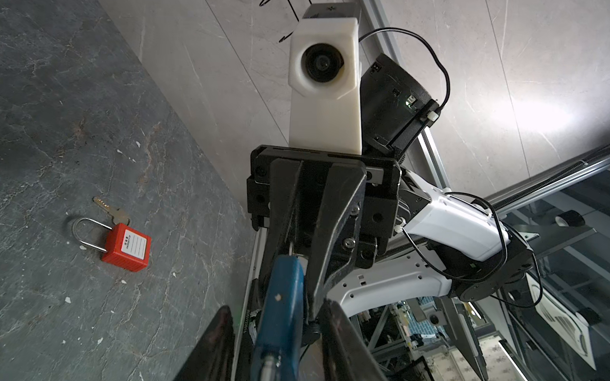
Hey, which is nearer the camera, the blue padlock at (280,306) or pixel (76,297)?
The blue padlock at (280,306).
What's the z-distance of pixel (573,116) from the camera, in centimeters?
About 68.1 cm.
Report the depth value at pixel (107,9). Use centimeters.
About 50.3 cm.
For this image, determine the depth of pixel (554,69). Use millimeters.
About 631 mm.
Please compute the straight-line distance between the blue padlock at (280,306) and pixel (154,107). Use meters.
About 0.532 m.
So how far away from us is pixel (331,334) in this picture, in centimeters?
About 8.1 cm.
